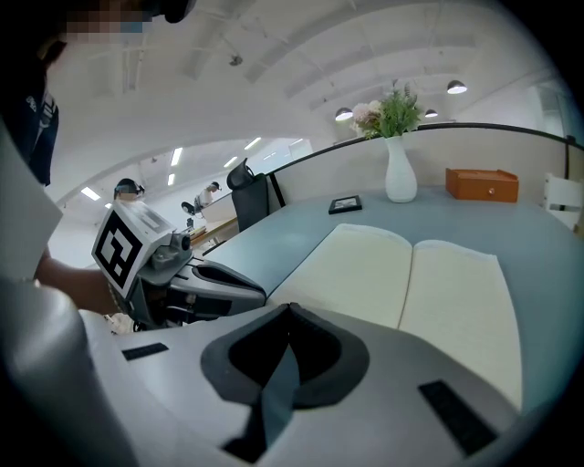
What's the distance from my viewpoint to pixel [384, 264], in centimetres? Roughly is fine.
18 centimetres.

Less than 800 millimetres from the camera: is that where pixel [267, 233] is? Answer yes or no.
Yes.

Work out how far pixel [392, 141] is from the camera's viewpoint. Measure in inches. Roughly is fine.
12 inches.

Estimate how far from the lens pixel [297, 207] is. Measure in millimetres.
722 millimetres.

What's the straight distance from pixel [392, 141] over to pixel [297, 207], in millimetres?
511 millimetres.

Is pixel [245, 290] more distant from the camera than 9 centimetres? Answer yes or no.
Yes.

